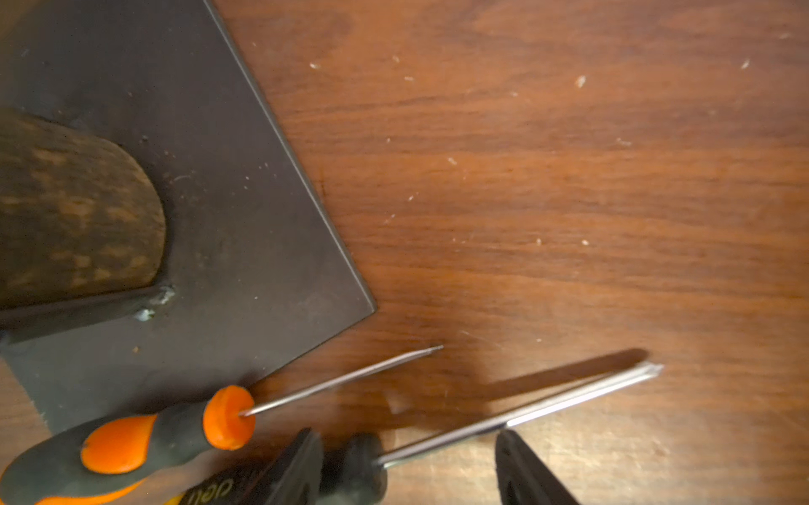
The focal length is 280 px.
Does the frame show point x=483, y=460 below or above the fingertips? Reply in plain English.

Point x=483, y=460 appears below the fingertips in the frame.

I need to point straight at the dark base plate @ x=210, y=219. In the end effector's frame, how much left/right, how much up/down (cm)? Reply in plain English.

Move 6.9 centimeters to the left and 5.8 centimeters up.

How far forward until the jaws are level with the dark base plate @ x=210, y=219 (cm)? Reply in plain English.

3.5 centimeters from the fingertips.

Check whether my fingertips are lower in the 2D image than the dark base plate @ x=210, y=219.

Yes.

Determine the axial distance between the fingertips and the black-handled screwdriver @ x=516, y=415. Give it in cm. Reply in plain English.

The black-handled screwdriver @ x=516, y=415 is 0.7 centimeters ahead.

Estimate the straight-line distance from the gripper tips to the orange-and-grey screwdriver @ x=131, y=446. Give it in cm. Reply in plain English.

About 8.9 centimeters from the orange-and-grey screwdriver @ x=131, y=446.

